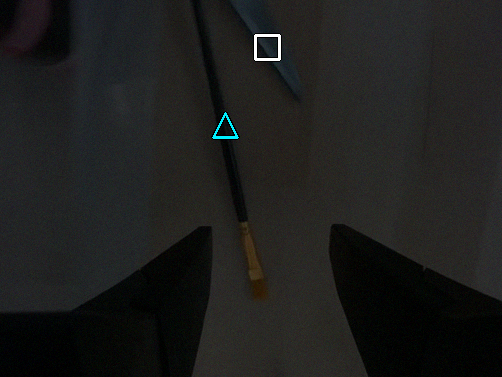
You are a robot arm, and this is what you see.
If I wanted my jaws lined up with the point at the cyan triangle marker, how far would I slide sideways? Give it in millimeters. 20 to the left
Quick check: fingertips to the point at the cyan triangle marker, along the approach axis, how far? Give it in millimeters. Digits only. 61
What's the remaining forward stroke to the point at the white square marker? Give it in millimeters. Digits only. 69
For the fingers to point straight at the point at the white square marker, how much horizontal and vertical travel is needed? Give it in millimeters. 1 to the left / 60 up
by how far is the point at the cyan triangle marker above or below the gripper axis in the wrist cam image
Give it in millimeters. 26 up
